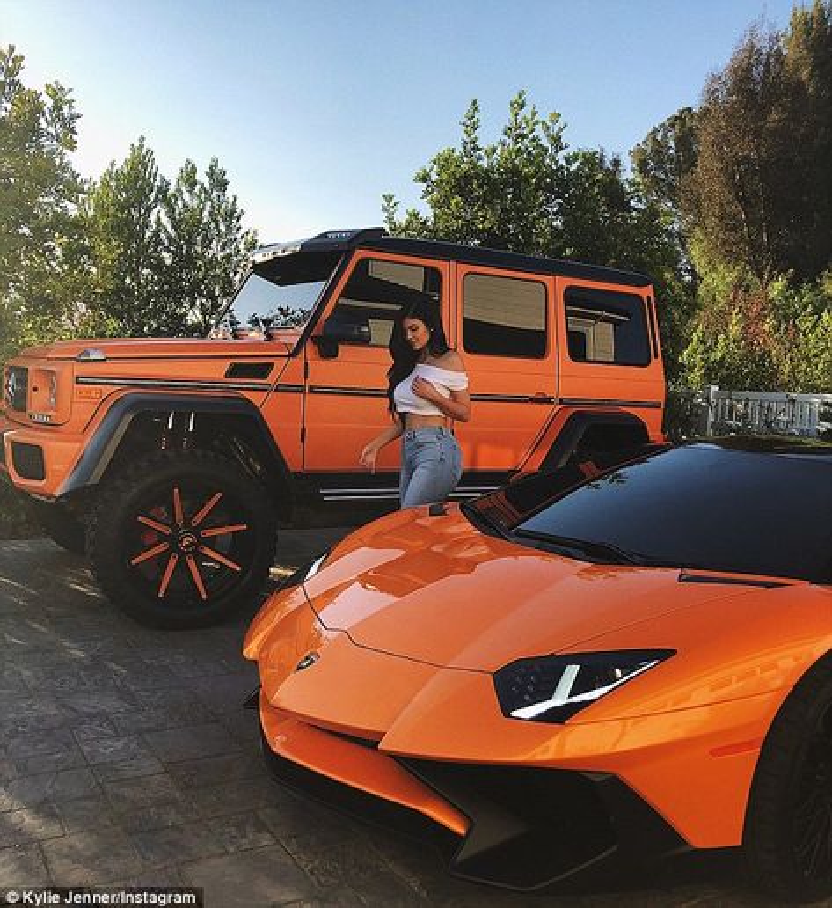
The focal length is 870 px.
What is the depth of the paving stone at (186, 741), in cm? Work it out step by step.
Opposite edges: (149, 747), (236, 737)
True size: about 32.0 cm
Size in the image = sqrt((236 - 149)^2 + (747 - 737)^2) = 88 px
Distance = focal length * true size / size in the image = 870 * 32.0 / 88 = 316.4 cm
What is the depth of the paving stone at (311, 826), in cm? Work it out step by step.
Opposite edges: (262, 809), (356, 850)
True size: about 30.8 cm
Size in the image = sqrt((356 - 262)^2 + (850 - 809)^2) = 103 px
Distance = focal length * true size / size in the image = 870 * 30.8 / 103 = 260.2 cm
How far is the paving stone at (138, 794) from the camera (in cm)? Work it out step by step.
Opposite edges: (104, 792), (179, 792)
True size: about 23.9 cm
Size in the image = 179 - 104 = 75 px
Distance = focal length * true size / size in the image = 870 * 23.9 / 75 = 277.2 cm
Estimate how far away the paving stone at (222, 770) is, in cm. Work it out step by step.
Opposite edges: (170, 777), (264, 765)
True size: about 32.4 cm
Size in the image = sqrt((264 - 170)^2 + (777 - 765)^2) = 95 px
Distance = focal length * true size / size in the image = 870 * 32.4 / 95 = 296.7 cm
